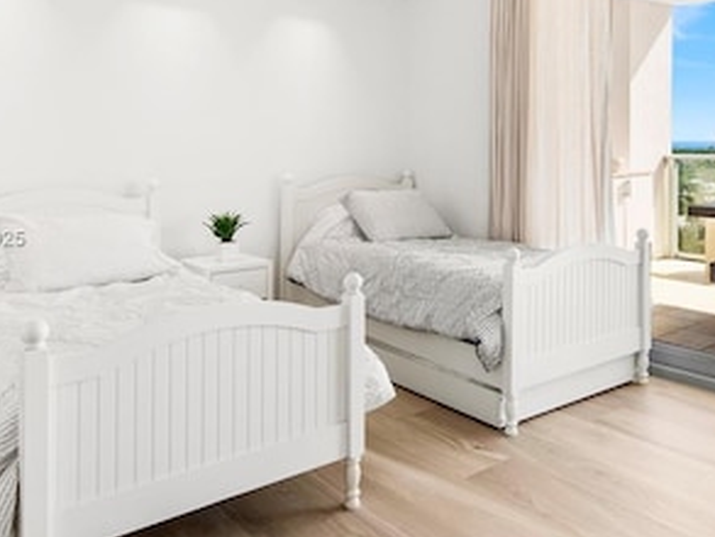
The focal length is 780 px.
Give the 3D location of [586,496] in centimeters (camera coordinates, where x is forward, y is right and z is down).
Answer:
(265, 80, 79)

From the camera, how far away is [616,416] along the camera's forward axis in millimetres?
3389

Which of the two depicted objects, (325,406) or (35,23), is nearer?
(325,406)

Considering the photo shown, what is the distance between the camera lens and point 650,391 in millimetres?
3668

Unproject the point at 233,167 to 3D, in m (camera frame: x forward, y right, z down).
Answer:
(4.61, -0.67, -0.58)

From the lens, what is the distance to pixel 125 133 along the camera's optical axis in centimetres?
428

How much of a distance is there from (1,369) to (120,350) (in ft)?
1.49

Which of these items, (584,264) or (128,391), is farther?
(584,264)

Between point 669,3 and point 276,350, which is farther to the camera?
point 669,3

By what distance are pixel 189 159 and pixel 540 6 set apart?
2089mm

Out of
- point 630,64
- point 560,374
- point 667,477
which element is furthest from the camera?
point 630,64

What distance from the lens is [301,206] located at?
483 cm

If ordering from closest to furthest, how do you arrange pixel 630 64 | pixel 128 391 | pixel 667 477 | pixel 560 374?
pixel 128 391
pixel 667 477
pixel 560 374
pixel 630 64

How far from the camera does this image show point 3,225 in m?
3.78

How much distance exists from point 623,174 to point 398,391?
5.61 feet

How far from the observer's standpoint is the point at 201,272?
4064 millimetres

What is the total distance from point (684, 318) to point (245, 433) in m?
2.51

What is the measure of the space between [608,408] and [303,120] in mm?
2506

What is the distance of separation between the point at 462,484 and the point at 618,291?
4.46 feet

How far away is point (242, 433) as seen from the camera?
2.48 m

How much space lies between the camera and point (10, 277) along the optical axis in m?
3.50

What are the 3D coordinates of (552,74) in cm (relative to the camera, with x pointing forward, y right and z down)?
(410, 106, -105)

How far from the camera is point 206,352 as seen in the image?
238 cm
